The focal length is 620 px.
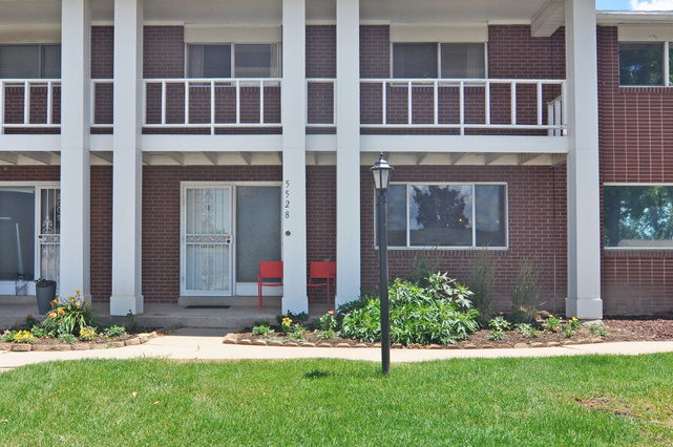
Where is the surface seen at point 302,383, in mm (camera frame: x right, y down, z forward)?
(-327, 1526, 5938)

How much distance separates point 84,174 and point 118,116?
108 centimetres

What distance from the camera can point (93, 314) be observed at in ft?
31.3

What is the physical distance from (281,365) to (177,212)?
18.9ft

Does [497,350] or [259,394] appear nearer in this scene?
[259,394]

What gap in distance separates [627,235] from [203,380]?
8820 millimetres

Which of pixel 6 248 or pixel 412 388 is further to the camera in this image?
pixel 6 248

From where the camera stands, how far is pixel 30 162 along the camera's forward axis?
11.0 meters

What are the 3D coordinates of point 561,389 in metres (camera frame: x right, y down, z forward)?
(2.04, 1.51, 5.80)

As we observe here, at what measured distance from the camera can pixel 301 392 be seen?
18.3 feet

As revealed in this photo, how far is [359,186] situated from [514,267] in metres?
3.54

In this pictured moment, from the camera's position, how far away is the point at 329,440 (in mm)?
4423

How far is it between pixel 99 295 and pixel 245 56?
5.38 metres

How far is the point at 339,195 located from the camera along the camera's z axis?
998cm

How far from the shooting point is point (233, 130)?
11.7 metres

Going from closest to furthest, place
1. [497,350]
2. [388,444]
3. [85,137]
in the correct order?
[388,444] < [497,350] < [85,137]

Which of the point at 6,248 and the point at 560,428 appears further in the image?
the point at 6,248

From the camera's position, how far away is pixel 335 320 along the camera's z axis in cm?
929

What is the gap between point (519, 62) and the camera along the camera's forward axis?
11.9 meters

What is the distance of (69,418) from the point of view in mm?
4770

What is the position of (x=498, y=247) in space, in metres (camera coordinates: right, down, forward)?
(3.01, 0.44, 11.79)

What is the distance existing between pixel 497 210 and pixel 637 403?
680 centimetres

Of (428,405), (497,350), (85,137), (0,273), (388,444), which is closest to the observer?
(388,444)
